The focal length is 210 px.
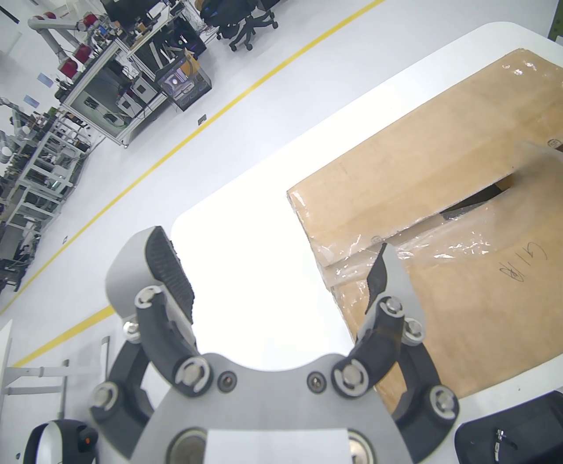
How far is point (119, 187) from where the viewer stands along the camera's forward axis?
101.22 inches

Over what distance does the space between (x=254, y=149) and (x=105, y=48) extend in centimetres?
243.3

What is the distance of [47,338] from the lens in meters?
2.075

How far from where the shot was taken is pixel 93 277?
2047mm

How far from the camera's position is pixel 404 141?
224 mm

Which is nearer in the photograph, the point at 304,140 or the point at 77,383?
the point at 304,140

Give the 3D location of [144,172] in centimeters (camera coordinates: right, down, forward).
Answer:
(-149.4, -71.5, 237.7)

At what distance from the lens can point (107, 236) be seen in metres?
2.236

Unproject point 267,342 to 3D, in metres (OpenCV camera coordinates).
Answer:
(-0.011, 0.195, 0.374)

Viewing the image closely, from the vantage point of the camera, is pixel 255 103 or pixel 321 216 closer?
pixel 321 216

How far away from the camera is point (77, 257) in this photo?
95.28 inches

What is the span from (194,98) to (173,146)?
0.675 metres

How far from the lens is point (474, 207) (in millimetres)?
174

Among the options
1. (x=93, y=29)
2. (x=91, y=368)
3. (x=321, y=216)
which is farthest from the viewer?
(x=93, y=29)

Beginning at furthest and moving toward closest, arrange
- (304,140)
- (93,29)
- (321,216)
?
(93,29)
(304,140)
(321,216)

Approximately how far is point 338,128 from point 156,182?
2.175 meters

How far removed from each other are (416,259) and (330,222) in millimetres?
87

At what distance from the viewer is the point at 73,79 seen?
95.36 inches

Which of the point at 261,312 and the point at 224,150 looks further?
the point at 224,150

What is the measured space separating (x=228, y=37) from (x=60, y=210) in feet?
13.116

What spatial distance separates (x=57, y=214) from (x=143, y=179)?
2725 millimetres

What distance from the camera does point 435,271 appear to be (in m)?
0.168

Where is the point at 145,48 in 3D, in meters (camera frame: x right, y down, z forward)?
(-1.483, -2.148, 2.258)
